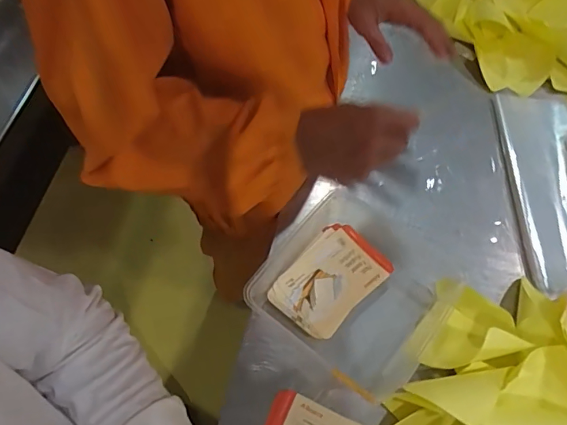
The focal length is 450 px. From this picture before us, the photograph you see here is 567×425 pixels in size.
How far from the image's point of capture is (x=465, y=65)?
2.520ft

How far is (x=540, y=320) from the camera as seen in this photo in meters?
0.553

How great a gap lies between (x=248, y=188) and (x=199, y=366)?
1.083 meters

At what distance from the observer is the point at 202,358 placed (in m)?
1.344

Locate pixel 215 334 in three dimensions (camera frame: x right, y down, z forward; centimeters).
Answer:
(-20.6, 37.1, 134.3)

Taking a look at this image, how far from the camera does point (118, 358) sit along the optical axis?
0.382 meters

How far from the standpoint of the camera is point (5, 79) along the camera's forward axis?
67.7 centimetres

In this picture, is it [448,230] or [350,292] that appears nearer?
[350,292]

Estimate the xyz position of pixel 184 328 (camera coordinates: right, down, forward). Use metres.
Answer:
(-0.308, 0.361, 1.373)

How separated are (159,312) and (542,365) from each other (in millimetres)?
1115

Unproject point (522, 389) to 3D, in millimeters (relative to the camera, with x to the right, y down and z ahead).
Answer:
(265, 196, 510)

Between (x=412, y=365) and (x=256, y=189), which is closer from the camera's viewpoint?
(x=256, y=189)

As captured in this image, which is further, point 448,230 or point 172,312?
point 172,312

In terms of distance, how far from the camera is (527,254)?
2.005 feet

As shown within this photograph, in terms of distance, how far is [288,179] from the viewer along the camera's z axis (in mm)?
405

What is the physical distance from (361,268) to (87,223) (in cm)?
106.4

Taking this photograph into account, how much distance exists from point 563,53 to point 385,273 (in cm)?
48.8

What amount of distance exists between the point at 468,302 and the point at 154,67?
439mm

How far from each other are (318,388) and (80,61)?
16.52 inches

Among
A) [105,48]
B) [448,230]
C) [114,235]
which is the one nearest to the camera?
[105,48]

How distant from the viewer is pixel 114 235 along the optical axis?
1379 mm

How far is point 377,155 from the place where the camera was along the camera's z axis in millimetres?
392

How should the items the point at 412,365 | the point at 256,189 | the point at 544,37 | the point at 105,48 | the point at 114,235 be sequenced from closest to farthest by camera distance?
the point at 105,48 < the point at 256,189 < the point at 412,365 < the point at 544,37 < the point at 114,235
